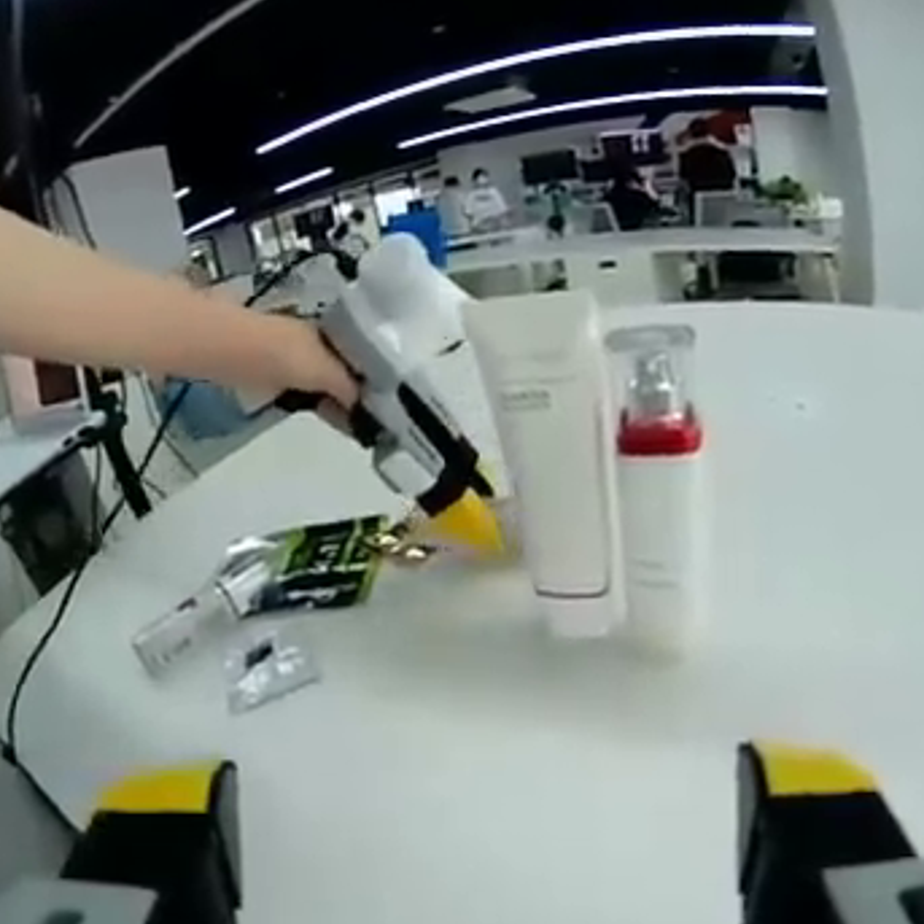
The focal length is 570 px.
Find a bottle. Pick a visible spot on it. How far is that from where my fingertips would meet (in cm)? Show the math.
Where the fingertips would meet: at (531, 740), depth: about 12.8 cm
Bottle: at (661, 437), depth: about 22.6 cm
Ahead = object depth - fingertip depth = 22.6 - 12.8 = 9.8 cm
Right of the fingertips: about 6.2 cm
Down from the fingertips: about -8.5 cm
Straight-line distance = sqrt(ahead^2 + right^2 + down^2) = sqrt(9.8^2 + 6.2^2 + (-8.5)^2) = 14.4 cm
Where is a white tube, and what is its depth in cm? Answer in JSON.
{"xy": [534, 343], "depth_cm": 23.7}
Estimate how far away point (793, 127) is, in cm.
391.2
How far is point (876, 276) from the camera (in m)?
1.94
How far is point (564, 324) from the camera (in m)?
0.23
